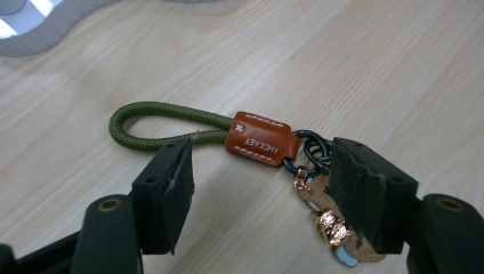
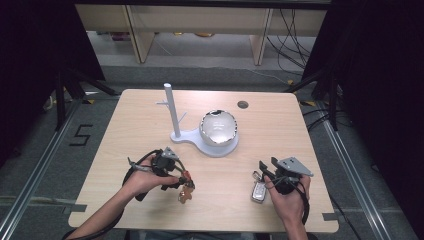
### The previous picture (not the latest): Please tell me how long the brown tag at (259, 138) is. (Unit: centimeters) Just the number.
3.8

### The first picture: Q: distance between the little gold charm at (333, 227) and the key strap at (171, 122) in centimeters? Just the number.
10.4

